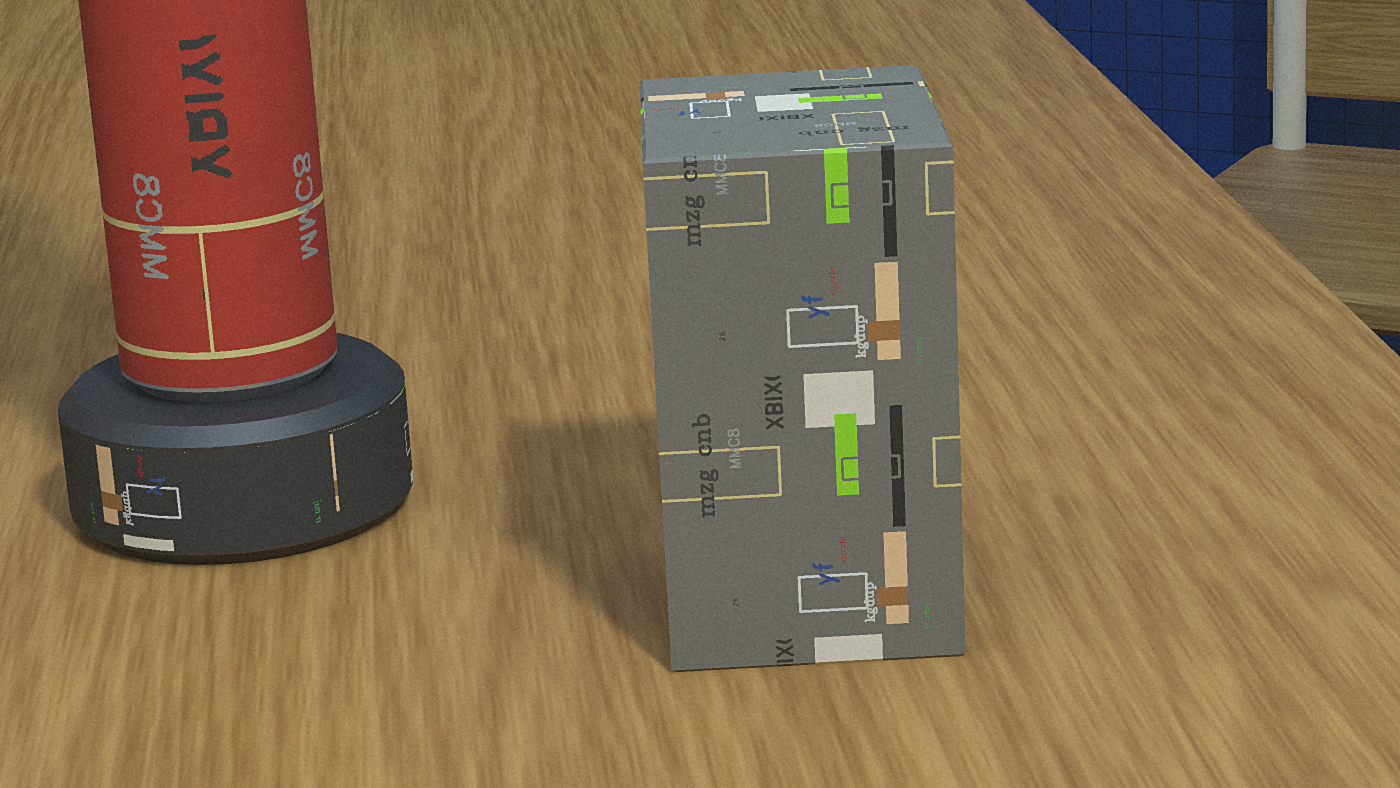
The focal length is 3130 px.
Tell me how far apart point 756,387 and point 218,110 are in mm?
157

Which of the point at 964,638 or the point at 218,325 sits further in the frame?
the point at 218,325

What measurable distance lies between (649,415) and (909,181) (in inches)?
8.27

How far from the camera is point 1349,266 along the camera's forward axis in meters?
2.341

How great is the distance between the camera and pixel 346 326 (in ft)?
3.035

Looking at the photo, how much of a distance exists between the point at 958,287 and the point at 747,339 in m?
0.292

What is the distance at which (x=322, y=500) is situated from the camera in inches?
29.33

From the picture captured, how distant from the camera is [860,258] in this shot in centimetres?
64.3

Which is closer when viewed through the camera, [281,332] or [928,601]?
[928,601]

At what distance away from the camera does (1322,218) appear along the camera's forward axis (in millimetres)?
2468

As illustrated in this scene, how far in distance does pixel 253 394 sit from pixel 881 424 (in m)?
0.174

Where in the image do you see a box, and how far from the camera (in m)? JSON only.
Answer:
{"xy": [805, 366], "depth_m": 0.650}

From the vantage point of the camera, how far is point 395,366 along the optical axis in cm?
77.8

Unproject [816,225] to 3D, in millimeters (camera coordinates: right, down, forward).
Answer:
(24, -34, 640)

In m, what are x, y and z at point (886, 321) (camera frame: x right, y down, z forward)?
(0.039, -0.015, 0.647)

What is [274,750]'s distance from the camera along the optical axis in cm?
64.4

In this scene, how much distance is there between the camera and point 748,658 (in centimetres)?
67.1
